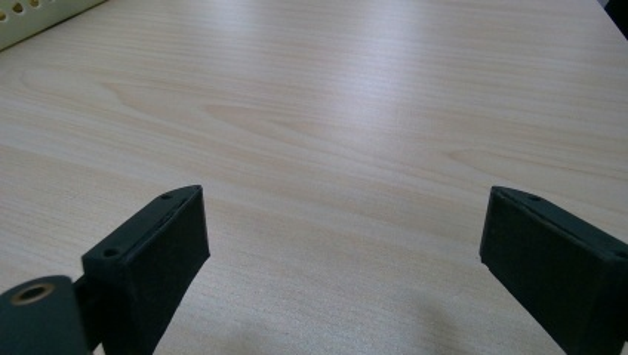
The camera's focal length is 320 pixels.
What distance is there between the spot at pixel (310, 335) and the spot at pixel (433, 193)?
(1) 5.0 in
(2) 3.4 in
(2) 3.4 in
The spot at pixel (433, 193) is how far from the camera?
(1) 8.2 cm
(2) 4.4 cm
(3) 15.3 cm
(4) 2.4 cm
(3) 15.3 cm
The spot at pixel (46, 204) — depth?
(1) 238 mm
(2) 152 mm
(2) 152 mm
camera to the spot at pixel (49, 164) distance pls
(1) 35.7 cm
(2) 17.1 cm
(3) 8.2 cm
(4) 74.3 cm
(2) 17.1 cm
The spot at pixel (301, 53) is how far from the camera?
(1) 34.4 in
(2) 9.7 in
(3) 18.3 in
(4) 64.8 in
(2) 9.7 in
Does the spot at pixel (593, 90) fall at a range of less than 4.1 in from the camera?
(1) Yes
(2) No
(2) No
